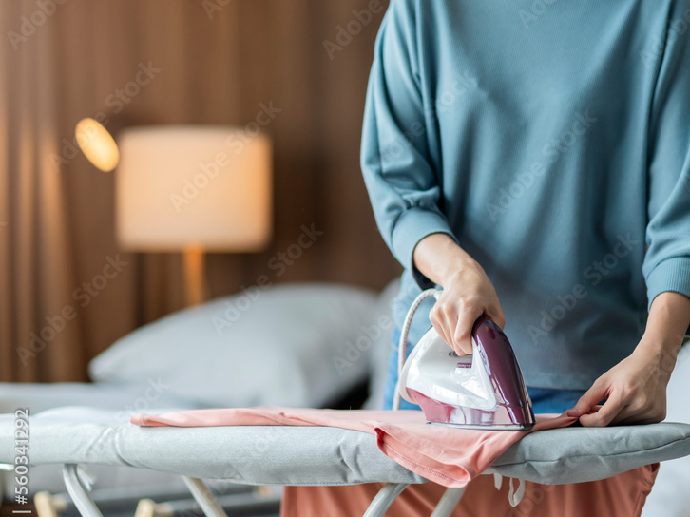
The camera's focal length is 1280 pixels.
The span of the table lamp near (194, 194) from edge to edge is 1 ft.
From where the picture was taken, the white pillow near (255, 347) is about 8 ft away.
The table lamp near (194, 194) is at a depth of 9 ft.
